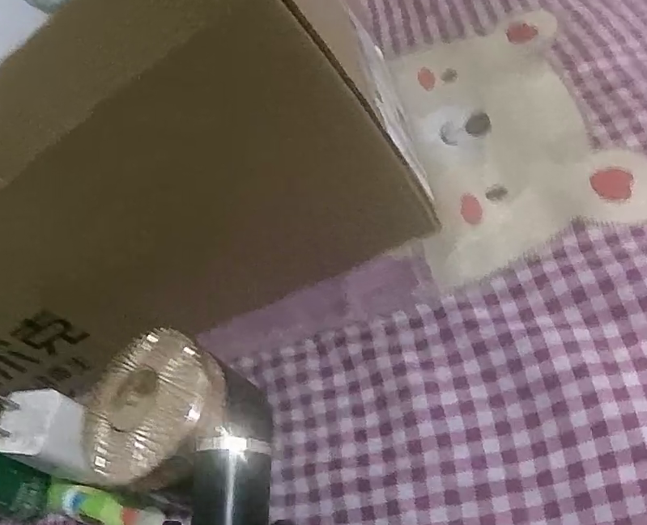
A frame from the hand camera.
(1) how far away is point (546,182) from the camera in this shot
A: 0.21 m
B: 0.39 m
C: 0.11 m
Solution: A
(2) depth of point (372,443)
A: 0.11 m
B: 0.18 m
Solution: B
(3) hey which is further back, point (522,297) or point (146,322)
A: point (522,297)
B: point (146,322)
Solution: B
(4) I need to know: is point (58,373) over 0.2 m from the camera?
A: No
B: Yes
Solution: B
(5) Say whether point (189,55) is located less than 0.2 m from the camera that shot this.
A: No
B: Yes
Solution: B
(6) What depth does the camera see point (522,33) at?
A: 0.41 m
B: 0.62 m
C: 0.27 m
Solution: C
